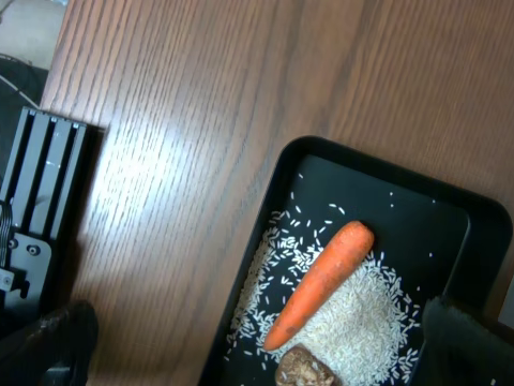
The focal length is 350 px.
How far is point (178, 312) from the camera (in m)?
0.314
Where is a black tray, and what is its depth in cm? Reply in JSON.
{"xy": [442, 228], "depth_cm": 29.8}
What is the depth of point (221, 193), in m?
0.306
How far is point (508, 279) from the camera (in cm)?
29.9
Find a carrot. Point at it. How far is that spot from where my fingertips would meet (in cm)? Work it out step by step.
Where the fingertips would meet: at (256, 317), depth ~ 9.5 cm
Carrot: at (342, 255), depth ~ 27.7 cm
Ahead = object depth - fingertip depth = 27.7 - 9.5 = 18.2 cm
Right of the fingertips ~ 6.6 cm
Down from the fingertips ~ 1.5 cm
Straight-line distance = sqrt(ahead**2 + right**2 + down**2) = sqrt(18.2**2 + 6.6**2 + 1.5**2) = 19.4 cm
